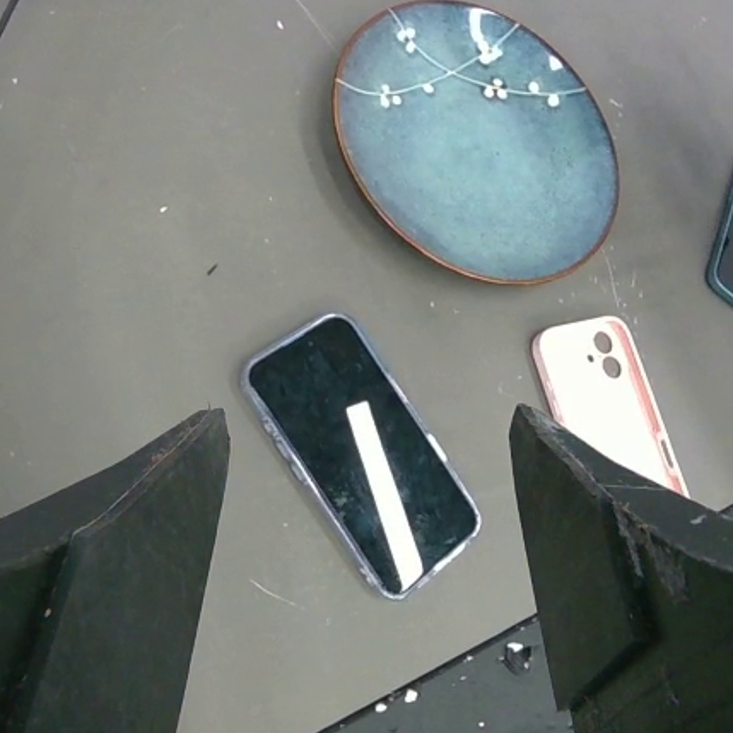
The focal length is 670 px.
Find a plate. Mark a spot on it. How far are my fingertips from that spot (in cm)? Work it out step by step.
Where the fingertips would meet: pixel (366, 425), depth ≈ 14.9 cm
Plate: pixel (477, 142), depth ≈ 45.4 cm
Forward = object depth − fingertip depth = 45.4 − 14.9 = 30.5 cm
Right of the fingertips ≈ 7.7 cm
Down from the fingertips ≈ -15.3 cm
Straight-line distance = √(forward² + right² + down²) = √(30.5² + 7.7² + (-15.3)²) = 35.0 cm
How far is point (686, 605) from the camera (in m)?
0.07
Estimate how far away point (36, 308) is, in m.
0.33
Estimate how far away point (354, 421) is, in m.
0.36
